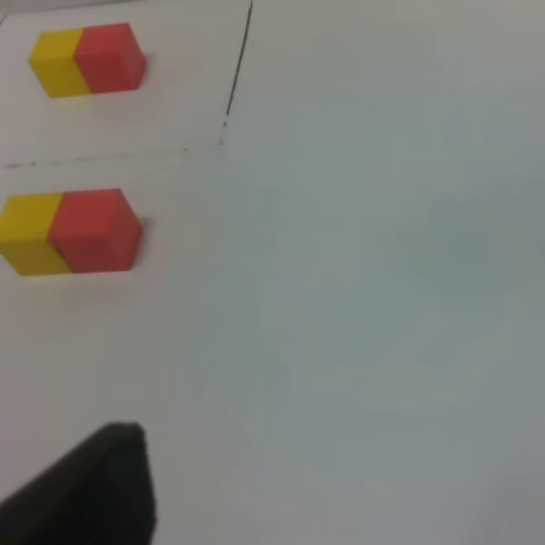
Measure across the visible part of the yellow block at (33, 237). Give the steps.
Real size: about 5.3 cm
Edges: (30, 194), (36, 273)
Apparent size = sqrt((36 - 30)^2 + (273 - 194)^2) = 79 px
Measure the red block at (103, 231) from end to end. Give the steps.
Real size: about 5.8 cm
Edges: (50, 231), (141, 231)
Apparent size = 141 - 50 = 91 px
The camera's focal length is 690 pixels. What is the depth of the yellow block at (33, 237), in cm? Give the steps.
Depth = focal length * real size / apparent size = 690 * 5.3 / 79 = 46.3 cm
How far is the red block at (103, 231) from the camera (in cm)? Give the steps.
Depth = focal length * real size / apparent size = 690 * 5.8 / 91 = 44.0 cm
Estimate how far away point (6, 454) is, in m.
0.394
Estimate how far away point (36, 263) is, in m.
0.464
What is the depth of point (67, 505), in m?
0.091
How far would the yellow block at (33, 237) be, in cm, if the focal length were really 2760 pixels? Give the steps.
Depth = focal length * real size / apparent size = 2760 * 5.3 / 79 = 185.2 cm
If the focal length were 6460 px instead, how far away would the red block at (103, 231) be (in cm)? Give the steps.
Depth = focal length * real size / apparent size = 6460 * 5.8 / 91 = 411.7 cm
